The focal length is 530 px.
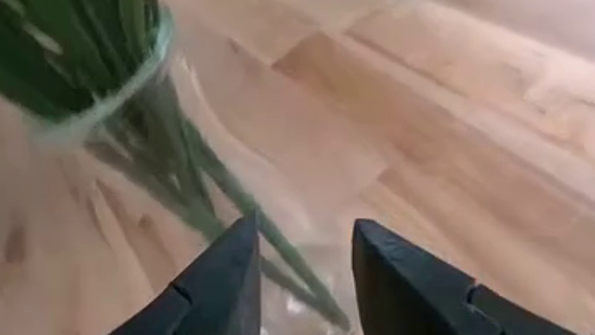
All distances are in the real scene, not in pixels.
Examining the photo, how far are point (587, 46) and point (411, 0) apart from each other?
10.2 centimetres

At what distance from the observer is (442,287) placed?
76 millimetres

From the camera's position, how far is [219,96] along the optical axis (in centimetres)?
33.4

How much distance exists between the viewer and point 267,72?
0.328 meters

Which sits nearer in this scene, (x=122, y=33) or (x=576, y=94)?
(x=122, y=33)

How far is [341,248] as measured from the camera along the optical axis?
0.233 meters

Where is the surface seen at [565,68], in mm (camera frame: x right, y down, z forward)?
(121, -45, 243)

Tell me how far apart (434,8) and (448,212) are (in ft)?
0.439

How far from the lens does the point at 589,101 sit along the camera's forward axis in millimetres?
228

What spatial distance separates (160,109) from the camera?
121mm

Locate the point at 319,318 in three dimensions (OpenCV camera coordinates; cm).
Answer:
(0.9, 6.1, 21.6)

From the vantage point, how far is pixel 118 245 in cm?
28.9

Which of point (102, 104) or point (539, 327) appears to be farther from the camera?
point (102, 104)

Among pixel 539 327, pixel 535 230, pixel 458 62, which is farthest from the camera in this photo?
pixel 458 62

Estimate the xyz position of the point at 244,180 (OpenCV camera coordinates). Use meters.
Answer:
(-0.028, 0.007, 0.280)

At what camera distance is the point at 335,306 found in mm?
209

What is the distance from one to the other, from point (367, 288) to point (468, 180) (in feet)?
0.482

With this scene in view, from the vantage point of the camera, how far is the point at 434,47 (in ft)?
0.924

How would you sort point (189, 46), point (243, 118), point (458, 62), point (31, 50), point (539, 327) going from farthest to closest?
point (189, 46), point (243, 118), point (458, 62), point (31, 50), point (539, 327)

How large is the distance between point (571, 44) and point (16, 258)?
0.330 m

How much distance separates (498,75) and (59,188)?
27.7 cm

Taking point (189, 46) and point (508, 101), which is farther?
point (189, 46)

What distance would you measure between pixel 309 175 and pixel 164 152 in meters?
0.139
